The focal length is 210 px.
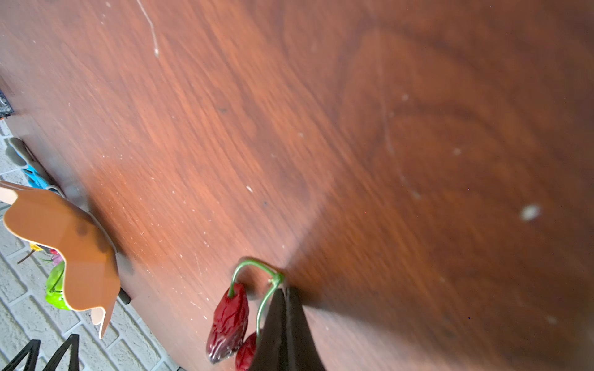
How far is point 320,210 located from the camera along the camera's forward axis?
0.218 ft

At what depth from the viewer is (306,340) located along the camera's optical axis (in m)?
0.065

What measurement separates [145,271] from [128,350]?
2.135ft

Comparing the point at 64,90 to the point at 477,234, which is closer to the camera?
the point at 477,234

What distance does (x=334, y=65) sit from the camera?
4.7cm

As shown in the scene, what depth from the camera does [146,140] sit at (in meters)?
0.114

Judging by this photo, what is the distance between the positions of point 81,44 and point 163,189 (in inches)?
3.18

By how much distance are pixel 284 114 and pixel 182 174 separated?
72 millimetres

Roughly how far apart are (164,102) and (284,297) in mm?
92

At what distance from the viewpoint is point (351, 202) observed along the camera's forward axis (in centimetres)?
5.9

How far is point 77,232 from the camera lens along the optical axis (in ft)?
0.872

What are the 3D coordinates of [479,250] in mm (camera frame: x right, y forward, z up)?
(43, 46, -14)

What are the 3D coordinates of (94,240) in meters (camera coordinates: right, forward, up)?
(-0.262, 0.287, -0.078)

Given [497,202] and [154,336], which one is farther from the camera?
[154,336]

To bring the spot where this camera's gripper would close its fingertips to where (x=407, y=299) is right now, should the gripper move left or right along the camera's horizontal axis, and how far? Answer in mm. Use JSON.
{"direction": "right", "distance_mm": 38}

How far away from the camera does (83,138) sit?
180 mm

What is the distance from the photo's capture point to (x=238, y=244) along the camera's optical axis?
0.106 metres

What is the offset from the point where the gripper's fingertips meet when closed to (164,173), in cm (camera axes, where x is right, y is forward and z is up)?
(-6.7, 2.4, 5.4)

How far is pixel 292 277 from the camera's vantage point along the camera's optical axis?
0.091 metres

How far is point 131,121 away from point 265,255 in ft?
0.327

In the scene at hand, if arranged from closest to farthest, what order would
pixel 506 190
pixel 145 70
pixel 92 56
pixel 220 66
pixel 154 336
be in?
1. pixel 506 190
2. pixel 220 66
3. pixel 145 70
4. pixel 92 56
5. pixel 154 336

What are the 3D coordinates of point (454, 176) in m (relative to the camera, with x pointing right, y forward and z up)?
(0.035, 0.043, 0.001)

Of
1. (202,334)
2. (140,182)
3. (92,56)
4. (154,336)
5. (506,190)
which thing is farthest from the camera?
(154,336)

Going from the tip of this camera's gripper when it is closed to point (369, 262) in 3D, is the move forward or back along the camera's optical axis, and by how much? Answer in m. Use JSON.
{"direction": "back", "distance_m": 0.030}

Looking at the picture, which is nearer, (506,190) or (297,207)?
(506,190)

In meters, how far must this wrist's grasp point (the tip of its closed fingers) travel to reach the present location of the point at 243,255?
0.029

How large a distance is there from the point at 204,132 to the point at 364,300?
0.083 meters
